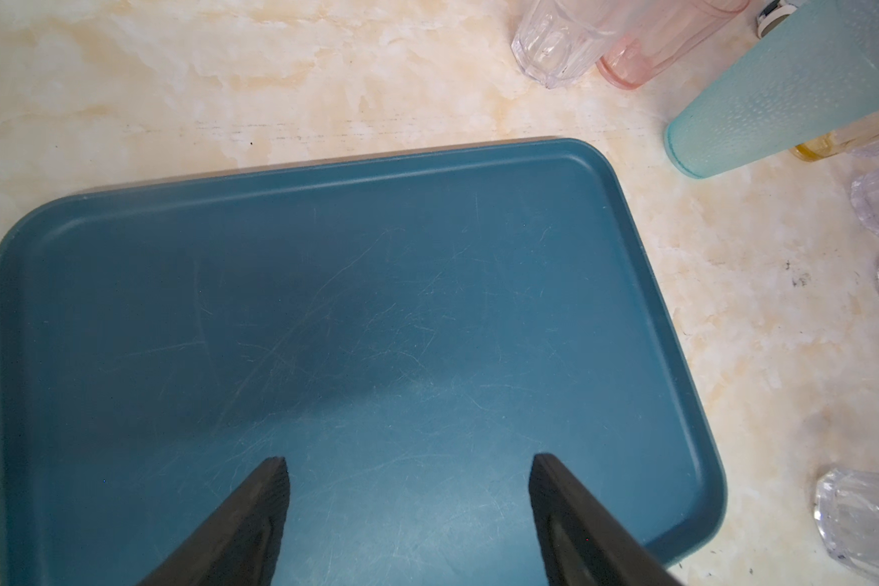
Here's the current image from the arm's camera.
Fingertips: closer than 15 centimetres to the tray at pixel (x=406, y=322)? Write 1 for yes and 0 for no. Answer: 1
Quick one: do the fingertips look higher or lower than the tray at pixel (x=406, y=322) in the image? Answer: lower
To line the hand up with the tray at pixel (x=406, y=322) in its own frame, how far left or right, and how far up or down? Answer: right: 0.2 centimetres, down: 2.3 centimetres
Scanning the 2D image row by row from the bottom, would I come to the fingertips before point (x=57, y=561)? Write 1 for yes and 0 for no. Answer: 0
